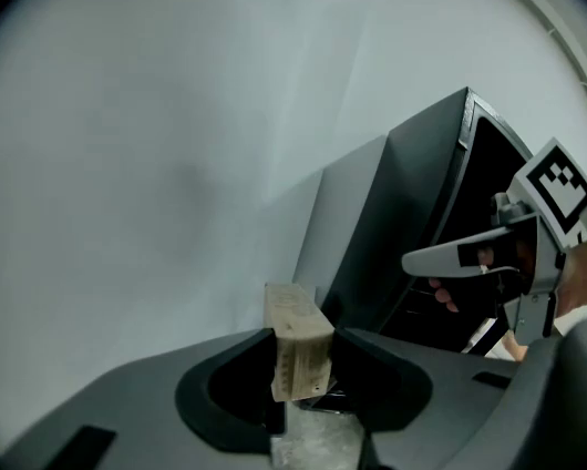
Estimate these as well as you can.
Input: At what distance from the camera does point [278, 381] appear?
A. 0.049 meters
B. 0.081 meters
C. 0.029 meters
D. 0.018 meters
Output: B.
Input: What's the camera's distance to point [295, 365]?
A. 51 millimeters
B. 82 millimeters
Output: B.
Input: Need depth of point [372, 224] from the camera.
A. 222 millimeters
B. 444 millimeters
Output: B.
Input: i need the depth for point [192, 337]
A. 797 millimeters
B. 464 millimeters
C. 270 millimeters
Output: C.
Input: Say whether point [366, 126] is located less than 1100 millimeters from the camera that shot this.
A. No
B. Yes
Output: B.
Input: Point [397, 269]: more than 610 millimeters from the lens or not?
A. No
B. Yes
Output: A.
